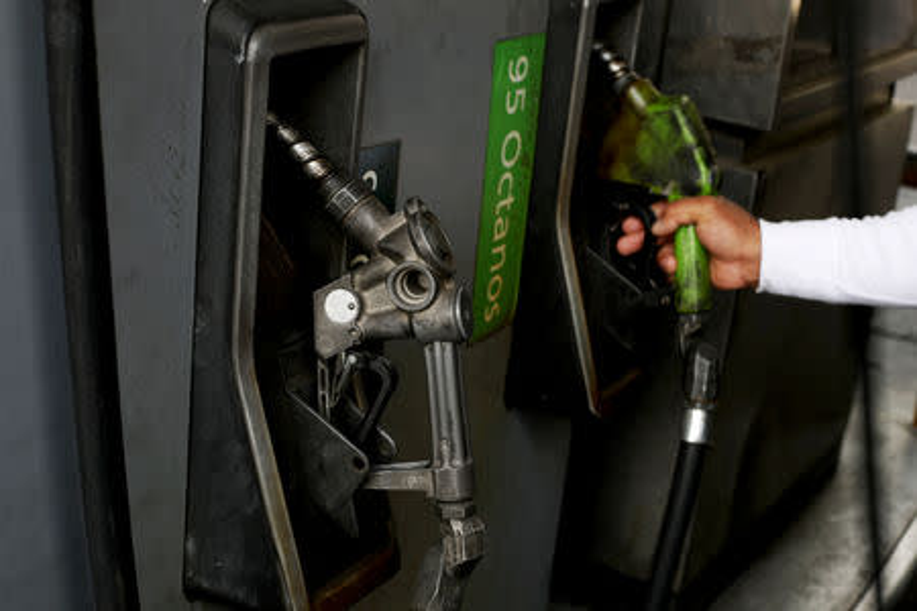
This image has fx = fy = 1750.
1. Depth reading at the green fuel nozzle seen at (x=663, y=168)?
About 5.2 feet.
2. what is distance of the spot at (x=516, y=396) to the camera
About 5.4 feet.
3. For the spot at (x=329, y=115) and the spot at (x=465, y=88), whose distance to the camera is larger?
The spot at (x=465, y=88).
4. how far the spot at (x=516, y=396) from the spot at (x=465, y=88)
About 1.1 feet.
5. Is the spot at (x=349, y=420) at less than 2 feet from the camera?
No.
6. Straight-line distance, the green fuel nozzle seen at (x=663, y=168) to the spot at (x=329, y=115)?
About 1.5 feet.
